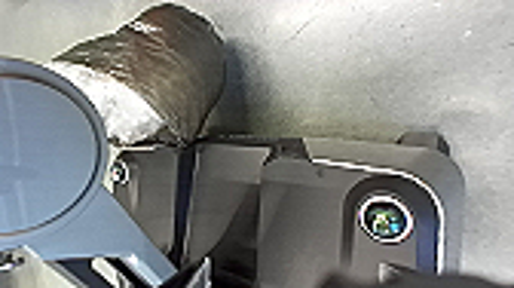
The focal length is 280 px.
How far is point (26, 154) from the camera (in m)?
0.20
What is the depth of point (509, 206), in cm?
45.9
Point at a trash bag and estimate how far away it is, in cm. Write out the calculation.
Position in the image: (148, 72)
Opposite edges: (119, 32), (199, 129)
Size in pixels = sqrt((199 - 119)^2 + (129 - 32)^2) = 126 px
True size ≈ 23.5 cm
Depth = focal length * true size / size in pixels = 280 * 23.5 / 126 = 52.2 cm
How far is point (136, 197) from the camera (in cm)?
59.8
